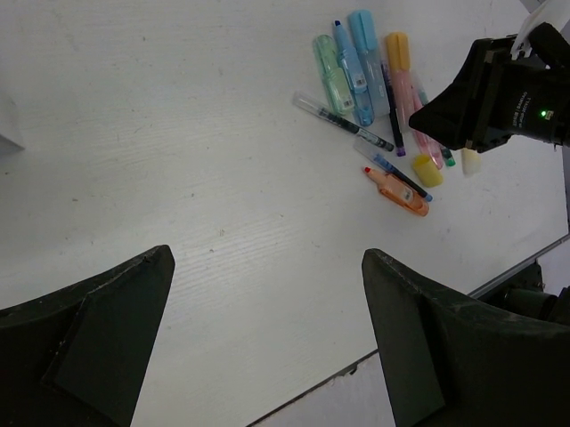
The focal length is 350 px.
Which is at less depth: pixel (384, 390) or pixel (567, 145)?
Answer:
pixel (567, 145)
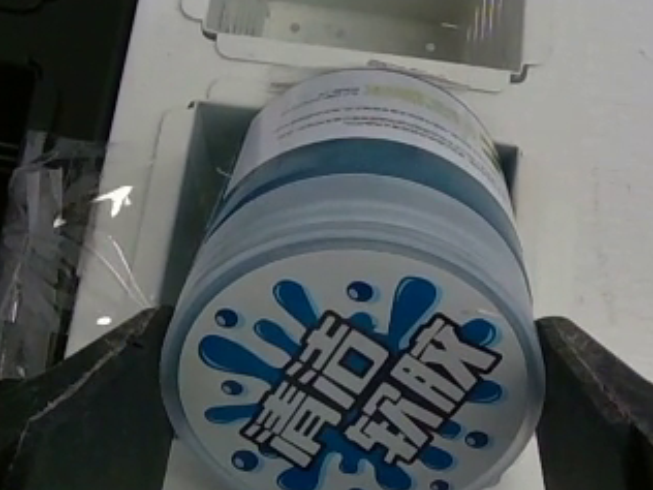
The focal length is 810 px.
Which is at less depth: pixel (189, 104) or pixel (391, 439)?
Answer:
pixel (391, 439)
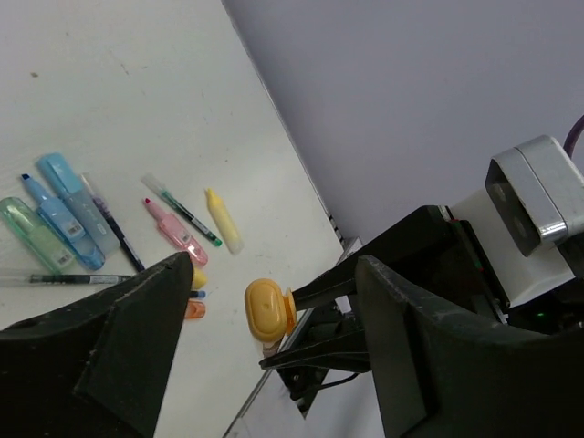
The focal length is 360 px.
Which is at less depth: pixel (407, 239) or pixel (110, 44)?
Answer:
pixel (407, 239)
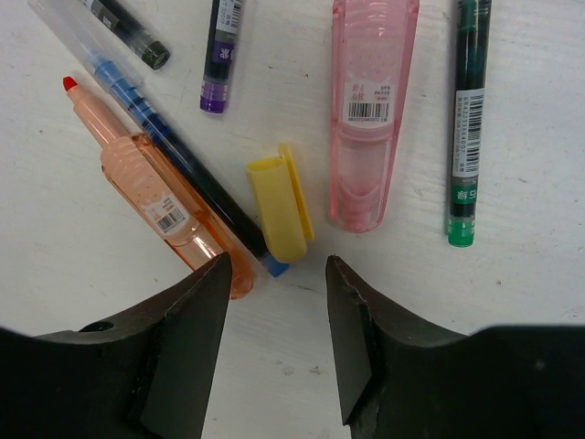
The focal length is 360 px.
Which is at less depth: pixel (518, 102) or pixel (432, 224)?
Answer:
pixel (518, 102)
